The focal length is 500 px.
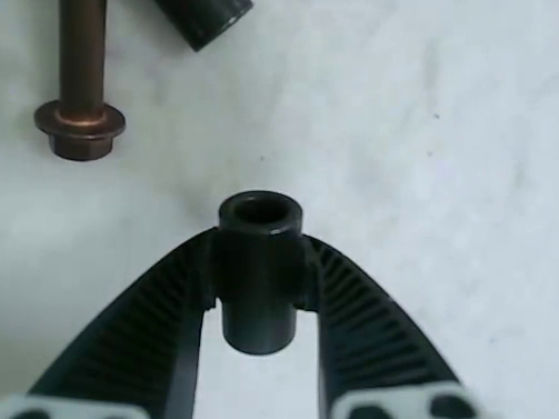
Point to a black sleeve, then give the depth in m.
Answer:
(259, 275), 0.120 m

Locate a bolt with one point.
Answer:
(81, 40)

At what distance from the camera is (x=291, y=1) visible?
13.4 centimetres

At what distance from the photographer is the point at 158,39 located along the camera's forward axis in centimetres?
13.3

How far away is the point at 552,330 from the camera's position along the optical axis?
0.170 m

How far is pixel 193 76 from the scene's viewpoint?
0.449ft

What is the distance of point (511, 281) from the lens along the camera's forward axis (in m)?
0.164

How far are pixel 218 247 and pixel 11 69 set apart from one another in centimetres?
7.4

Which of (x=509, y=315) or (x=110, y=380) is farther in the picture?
(x=509, y=315)

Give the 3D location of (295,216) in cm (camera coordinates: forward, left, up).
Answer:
(12.3, -0.4, -0.2)

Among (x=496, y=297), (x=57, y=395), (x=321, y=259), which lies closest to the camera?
(x=57, y=395)

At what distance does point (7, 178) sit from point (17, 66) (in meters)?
0.031

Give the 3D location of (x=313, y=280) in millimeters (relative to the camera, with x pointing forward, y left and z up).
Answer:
(121, -8, -17)

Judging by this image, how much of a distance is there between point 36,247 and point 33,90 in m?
0.045

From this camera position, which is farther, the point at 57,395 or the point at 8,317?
the point at 8,317

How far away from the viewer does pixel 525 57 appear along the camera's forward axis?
141 mm

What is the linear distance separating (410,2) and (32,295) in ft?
0.452

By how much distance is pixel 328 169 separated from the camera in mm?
148

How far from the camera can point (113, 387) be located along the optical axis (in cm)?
8.4
